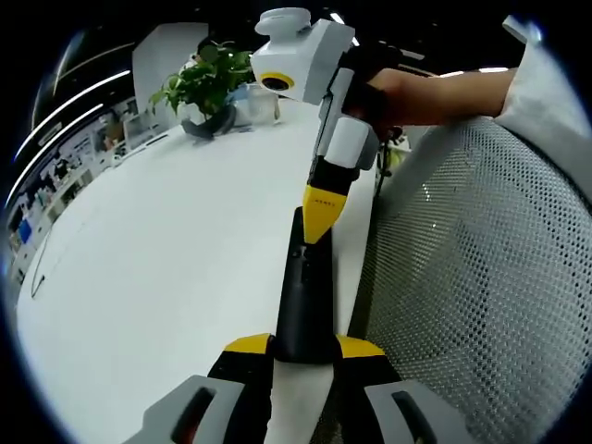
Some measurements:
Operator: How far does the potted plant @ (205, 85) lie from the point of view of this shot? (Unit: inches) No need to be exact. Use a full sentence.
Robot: The potted plant @ (205, 85) has a depth from the camera of 16in.
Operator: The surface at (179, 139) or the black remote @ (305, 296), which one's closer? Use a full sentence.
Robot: Comparing the black remote @ (305, 296) with the surface at (179, 139), the nearer to the camera is the black remote @ (305, 296).
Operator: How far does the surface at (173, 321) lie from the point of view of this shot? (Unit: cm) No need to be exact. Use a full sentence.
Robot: The surface at (173, 321) lies at roughly 12cm from the camera.
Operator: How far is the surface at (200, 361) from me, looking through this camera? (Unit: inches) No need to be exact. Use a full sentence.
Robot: In camera coordinates, the surface at (200, 361) has a depth of 4in.
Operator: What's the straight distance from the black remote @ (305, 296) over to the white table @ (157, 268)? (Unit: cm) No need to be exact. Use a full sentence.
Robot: The distance from the black remote @ (305, 296) to the white table @ (157, 268) is 16cm.
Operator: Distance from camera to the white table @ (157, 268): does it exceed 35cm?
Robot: No.
